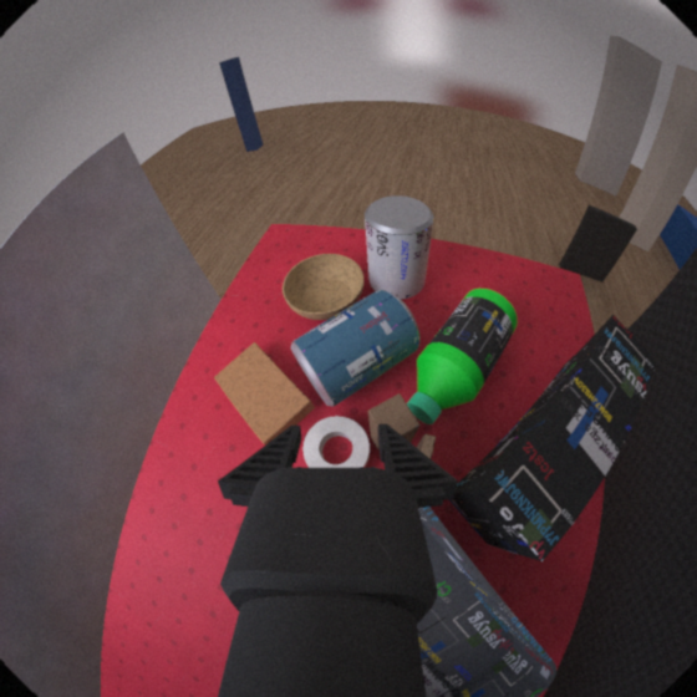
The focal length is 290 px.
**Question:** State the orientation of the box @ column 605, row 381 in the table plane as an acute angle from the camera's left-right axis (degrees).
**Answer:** 36 deg

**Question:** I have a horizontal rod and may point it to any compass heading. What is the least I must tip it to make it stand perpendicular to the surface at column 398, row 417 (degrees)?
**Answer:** 90 deg

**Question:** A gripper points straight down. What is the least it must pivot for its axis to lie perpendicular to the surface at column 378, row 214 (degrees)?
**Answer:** 1 deg

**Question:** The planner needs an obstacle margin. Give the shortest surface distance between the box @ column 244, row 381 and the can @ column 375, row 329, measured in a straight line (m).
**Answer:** 0.012 m

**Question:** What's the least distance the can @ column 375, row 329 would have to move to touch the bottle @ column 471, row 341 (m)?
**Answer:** 0.007 m

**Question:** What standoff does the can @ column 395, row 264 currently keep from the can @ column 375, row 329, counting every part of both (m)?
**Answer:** 0.031 m

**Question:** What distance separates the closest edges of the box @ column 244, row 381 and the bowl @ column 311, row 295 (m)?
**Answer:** 0.058 m

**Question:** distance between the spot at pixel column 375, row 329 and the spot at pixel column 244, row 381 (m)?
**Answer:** 0.151 m

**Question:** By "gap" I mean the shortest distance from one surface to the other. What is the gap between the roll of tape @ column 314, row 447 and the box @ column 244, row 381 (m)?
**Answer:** 0.020 m

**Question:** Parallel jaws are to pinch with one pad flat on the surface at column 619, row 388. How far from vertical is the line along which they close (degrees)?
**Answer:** 0 deg

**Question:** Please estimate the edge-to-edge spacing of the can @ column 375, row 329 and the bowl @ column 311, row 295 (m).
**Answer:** 0.015 m

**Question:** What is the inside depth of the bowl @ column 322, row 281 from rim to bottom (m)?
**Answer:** 0.030 m

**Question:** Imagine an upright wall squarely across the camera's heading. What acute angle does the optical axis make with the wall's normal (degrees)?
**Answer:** 60 deg

